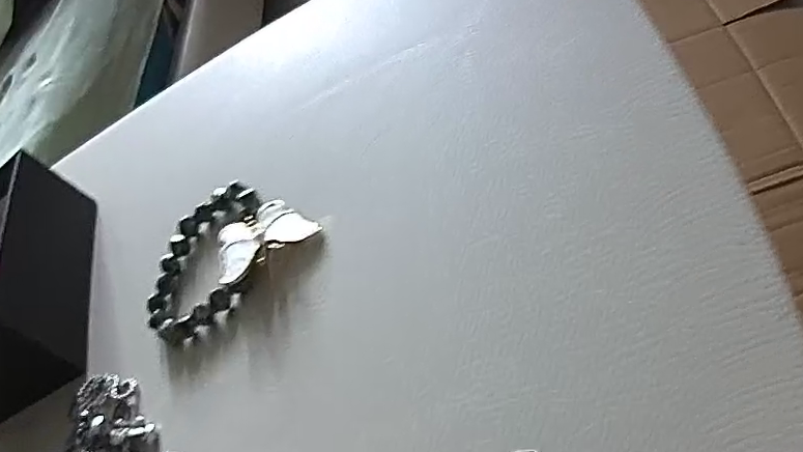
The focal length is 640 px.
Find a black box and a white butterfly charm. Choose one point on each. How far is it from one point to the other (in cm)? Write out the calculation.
Black box: at (26, 222), depth ≈ 29.3 cm
White butterfly charm: at (245, 241), depth ≈ 24.4 cm
Offset in the image plane ≈ 12.3 cm
Depth offset = 29.3 - 24.4 = 4.9 cm
Distance = √(offset in the image plane² + depth offset²) = √(12.3² + 4.9²) = 13.2 cm
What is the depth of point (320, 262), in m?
0.231
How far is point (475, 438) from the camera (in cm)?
16.7
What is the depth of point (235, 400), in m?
0.226
